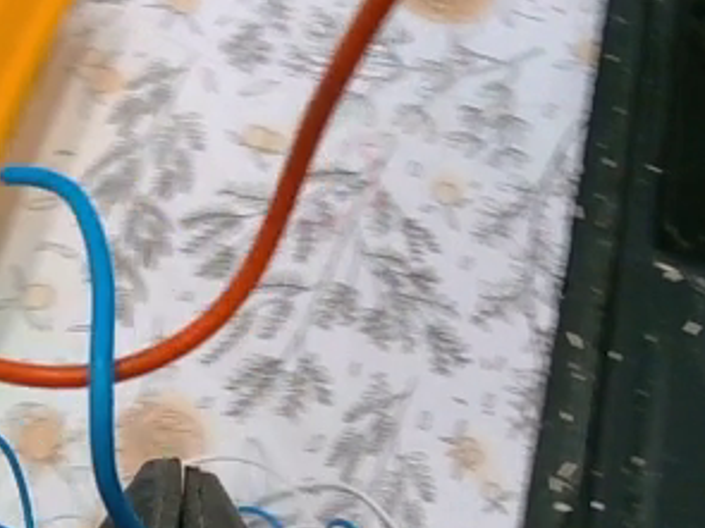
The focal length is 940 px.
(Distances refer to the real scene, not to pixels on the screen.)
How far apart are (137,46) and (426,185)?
0.384 ft

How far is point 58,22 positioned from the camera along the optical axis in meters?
0.31

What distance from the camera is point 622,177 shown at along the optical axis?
0.37 metres

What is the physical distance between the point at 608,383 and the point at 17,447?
0.644 feet

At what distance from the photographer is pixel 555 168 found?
1.197ft

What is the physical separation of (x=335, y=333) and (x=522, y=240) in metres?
0.08

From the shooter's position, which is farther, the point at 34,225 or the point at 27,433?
the point at 34,225

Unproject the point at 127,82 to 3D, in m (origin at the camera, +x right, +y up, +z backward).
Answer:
(-0.081, 0.066, -0.340)

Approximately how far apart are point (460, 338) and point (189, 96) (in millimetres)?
129

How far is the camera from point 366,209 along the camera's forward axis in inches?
13.31

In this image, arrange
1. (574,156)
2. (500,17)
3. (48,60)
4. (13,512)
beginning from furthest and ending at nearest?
1. (500,17)
2. (574,156)
3. (48,60)
4. (13,512)

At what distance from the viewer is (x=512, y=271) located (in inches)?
13.38

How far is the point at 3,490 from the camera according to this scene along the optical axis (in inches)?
10.32

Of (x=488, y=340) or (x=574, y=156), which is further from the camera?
(x=574, y=156)

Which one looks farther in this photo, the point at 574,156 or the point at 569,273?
the point at 574,156

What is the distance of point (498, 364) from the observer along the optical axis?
322 millimetres

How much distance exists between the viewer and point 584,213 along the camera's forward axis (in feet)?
1.18

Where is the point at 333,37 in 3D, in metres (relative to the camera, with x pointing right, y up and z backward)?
(-0.008, 0.085, -0.371)

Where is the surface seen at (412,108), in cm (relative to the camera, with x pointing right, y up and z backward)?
(2.1, 5.6, -36.3)

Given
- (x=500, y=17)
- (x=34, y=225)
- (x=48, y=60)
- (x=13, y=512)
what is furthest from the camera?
(x=500, y=17)

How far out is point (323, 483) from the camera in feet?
0.94

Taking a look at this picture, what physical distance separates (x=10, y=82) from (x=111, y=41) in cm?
6.4

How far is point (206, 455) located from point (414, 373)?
74 millimetres
